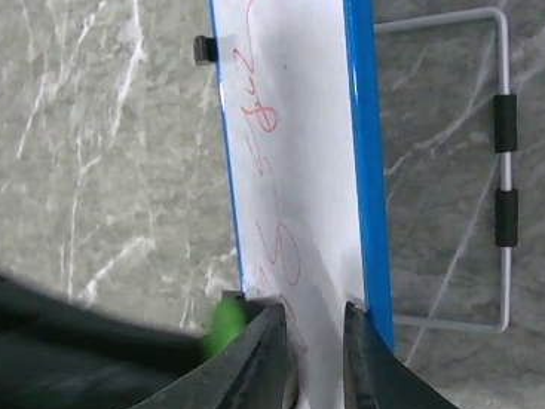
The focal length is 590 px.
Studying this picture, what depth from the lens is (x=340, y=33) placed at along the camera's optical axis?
5.52 inches

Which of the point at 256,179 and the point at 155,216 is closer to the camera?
the point at 256,179

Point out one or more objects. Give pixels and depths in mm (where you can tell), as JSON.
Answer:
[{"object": "whiteboard", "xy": [291, 103], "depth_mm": 192}, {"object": "green eraser", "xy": [226, 320]}]

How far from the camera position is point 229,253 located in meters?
0.382

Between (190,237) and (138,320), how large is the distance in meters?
0.094

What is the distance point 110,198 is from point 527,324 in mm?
308

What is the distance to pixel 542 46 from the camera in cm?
24.9

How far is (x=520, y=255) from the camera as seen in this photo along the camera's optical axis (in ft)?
0.874

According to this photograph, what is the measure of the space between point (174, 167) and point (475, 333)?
223 millimetres

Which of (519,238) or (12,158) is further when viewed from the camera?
(12,158)

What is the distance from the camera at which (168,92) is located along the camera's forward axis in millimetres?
395

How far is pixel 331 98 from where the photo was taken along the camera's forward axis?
0.499 ft

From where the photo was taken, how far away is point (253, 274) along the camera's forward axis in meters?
0.291

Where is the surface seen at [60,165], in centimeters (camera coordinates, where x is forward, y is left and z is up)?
(48.0, 16.5, 2.9)

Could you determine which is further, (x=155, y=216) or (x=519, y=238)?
(x=155, y=216)

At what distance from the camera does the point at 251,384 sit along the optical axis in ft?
0.360

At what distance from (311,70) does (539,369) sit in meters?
0.195

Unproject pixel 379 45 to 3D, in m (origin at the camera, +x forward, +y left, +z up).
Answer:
(0.298, -0.055, 0.080)
